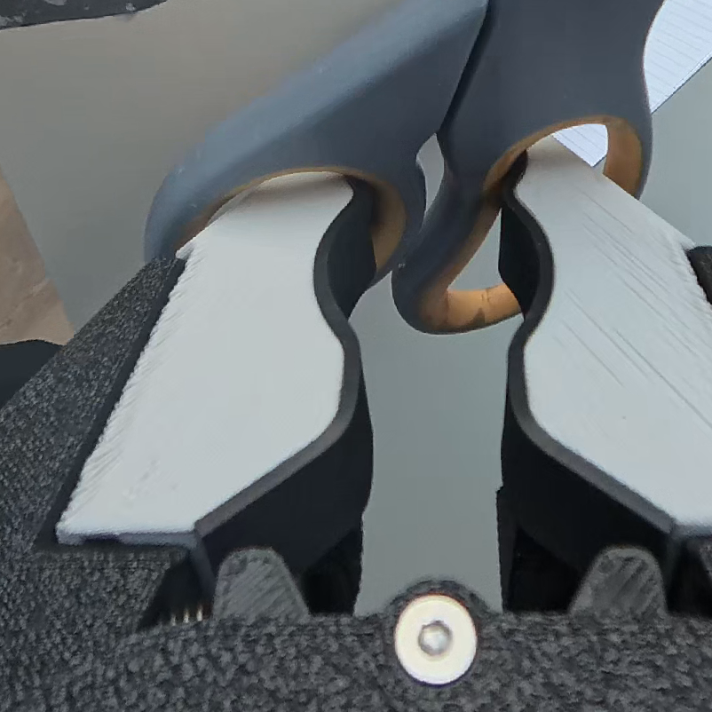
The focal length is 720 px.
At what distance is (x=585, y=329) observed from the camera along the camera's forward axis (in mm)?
82

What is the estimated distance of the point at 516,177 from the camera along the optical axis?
10.9 cm

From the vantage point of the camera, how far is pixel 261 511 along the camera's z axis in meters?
0.072

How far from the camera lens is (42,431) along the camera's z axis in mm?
80

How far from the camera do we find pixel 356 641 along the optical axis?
0.059 m
